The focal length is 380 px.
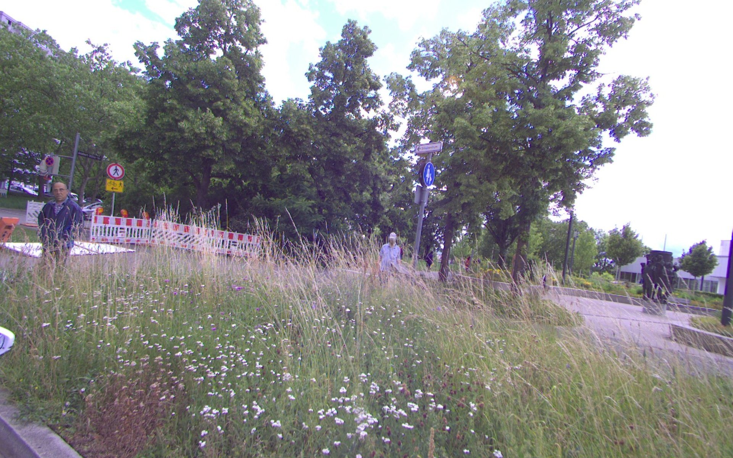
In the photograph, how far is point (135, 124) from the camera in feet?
60.5

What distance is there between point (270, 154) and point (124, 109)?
7.14 meters

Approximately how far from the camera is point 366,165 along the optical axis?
18180 mm

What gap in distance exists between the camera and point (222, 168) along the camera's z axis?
50.5 feet

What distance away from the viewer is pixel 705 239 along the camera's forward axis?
31.6 metres

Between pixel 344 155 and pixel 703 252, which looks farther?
pixel 703 252

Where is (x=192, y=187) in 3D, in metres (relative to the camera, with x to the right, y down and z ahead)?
(-10.04, -2.82, 21.57)

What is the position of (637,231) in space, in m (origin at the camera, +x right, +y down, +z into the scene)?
(22.40, -0.66, 31.32)

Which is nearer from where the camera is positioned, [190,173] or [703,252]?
[190,173]

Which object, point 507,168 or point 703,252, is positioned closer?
point 507,168

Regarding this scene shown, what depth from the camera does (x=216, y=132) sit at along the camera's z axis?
15.1 m

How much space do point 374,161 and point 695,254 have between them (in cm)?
2981

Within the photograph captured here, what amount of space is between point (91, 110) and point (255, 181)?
20121 mm

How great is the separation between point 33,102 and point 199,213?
71.8 ft

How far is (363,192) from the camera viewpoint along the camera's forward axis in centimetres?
2072

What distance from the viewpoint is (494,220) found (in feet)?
90.6

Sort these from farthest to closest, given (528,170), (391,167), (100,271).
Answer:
(391,167) → (528,170) → (100,271)

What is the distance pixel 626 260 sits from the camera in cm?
3146

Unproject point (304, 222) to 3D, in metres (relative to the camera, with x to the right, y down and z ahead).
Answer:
(-2.95, -0.76, 17.57)

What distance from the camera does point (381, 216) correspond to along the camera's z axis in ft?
65.1

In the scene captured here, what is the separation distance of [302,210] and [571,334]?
12747mm

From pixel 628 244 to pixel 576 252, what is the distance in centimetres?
1269

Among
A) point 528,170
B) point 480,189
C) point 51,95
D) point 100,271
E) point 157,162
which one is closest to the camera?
point 100,271
